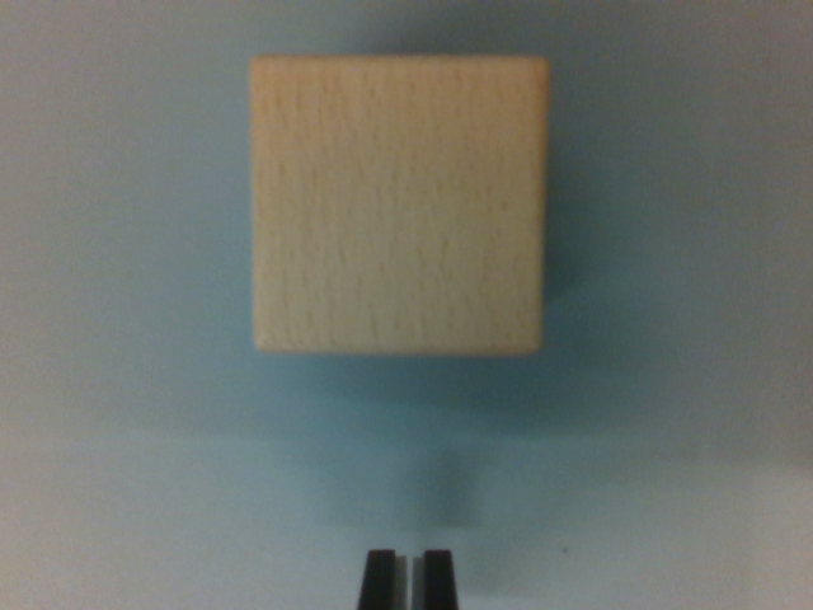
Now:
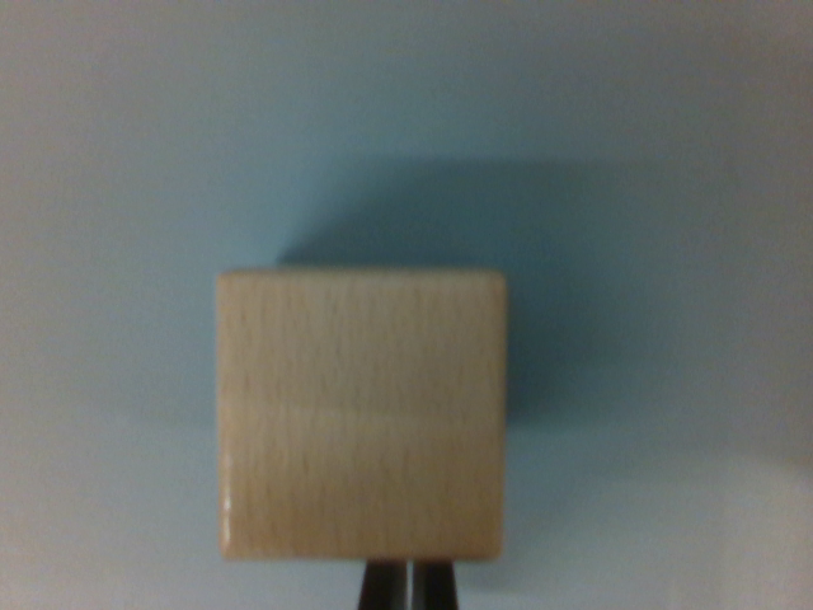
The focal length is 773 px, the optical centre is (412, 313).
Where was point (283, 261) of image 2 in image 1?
hidden
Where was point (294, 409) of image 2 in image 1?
[330, 196]
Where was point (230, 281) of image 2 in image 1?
[267, 62]
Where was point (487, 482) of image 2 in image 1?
[524, 272]
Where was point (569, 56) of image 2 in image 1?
out of view
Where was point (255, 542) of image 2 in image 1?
[292, 333]
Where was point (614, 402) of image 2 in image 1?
[642, 251]
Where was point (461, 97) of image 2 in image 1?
out of view
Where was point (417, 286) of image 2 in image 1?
[456, 68]
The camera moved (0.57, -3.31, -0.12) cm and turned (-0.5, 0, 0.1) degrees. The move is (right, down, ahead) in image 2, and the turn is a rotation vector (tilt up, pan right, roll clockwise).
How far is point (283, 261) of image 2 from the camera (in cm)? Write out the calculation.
Match in image 1: hidden, so can't triangulate
Depth by eye ≈ 16.0 cm
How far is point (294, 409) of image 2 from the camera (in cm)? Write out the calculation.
Match in image 1: (330, 196)
Lens distortion: small
Without the rotation = (330, 196) rotated by (0.5, 0, -0.1) degrees = (330, 189)
Disparity in y = 189 - 409 = -220 px
Pixels from centre = 189 - 313 = -124 px
Depth = (focal length × move down - pixels from centre × move ahead) / disparity = (773 × (-3.31) - (-124) × (-0.12)) / (-220) = (-2558.63 - 14.88) / (-220) = -2573.51 / (-220) = 11.7 cm
